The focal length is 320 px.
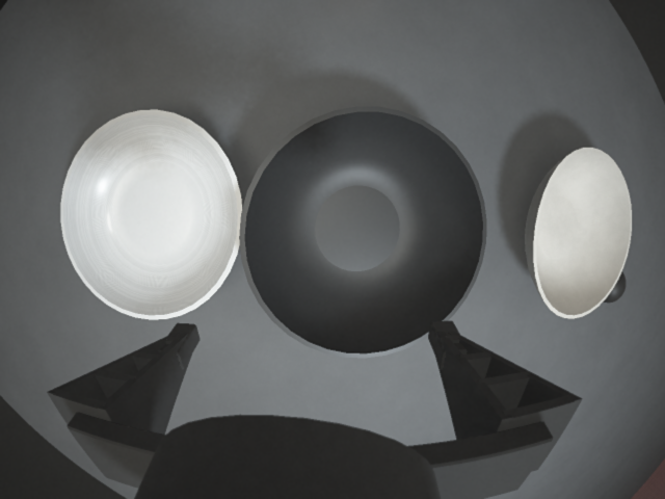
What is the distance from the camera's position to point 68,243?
167 mm

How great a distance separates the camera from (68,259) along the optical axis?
0.197m

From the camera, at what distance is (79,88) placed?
17.2cm

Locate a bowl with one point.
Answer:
(363,232)

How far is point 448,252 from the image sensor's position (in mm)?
208

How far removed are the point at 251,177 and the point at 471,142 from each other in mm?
162

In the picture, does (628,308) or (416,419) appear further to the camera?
(628,308)

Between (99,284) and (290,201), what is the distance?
5.69 inches

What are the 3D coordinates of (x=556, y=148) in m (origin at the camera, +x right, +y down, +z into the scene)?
(0.199, -0.090, 0.231)

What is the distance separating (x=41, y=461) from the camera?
0.906 meters

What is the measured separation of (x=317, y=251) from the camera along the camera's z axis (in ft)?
0.712

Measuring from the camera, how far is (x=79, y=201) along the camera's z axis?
0.566 ft

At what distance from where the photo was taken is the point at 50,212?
0.187 metres

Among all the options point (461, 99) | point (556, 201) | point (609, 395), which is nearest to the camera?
point (461, 99)

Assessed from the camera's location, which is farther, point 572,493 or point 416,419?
point 572,493

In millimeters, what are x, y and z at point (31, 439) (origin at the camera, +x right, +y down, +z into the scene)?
(-1453, 916, 878)

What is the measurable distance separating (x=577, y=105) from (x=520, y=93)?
0.256 feet

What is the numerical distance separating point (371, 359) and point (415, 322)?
61mm
